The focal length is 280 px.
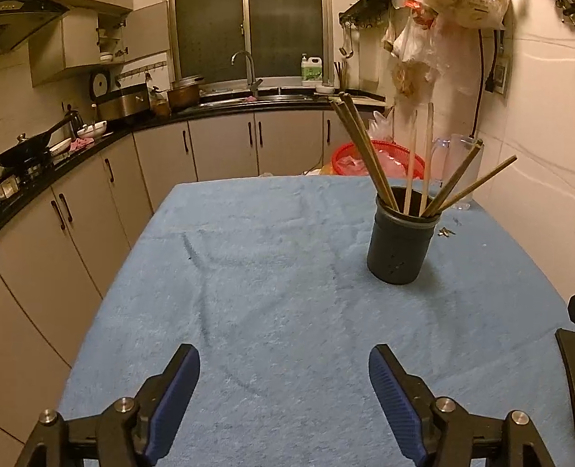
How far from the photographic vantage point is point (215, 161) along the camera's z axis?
5.060ft

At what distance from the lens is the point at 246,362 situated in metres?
0.24

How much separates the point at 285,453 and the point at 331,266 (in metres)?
0.24

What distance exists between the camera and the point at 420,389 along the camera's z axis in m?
0.07

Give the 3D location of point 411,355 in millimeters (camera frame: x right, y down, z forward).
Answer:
(124, 117, 242)

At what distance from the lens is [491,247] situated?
405mm

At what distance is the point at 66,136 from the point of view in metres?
1.29

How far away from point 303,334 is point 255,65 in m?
2.05

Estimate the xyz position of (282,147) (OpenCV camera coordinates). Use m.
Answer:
(-0.025, -0.476, 1.516)

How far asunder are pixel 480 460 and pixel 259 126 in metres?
1.55

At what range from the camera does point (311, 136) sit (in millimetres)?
1479

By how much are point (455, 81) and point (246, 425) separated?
2.845 ft

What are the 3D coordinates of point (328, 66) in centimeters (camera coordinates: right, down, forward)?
(29.1, -120.2, 174.6)

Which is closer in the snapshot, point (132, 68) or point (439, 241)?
point (439, 241)

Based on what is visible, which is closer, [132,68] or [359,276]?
[359,276]

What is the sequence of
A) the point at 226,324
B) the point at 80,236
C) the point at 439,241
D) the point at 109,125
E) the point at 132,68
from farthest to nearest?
the point at 132,68
the point at 109,125
the point at 80,236
the point at 439,241
the point at 226,324

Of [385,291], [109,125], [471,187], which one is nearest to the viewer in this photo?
[471,187]

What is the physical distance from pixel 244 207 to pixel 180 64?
1892mm

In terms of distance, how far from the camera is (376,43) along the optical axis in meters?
1.28

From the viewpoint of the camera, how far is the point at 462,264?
36.4 cm

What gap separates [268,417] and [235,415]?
0.092 feet

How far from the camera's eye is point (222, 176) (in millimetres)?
1600

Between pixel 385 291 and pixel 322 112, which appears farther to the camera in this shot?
pixel 322 112
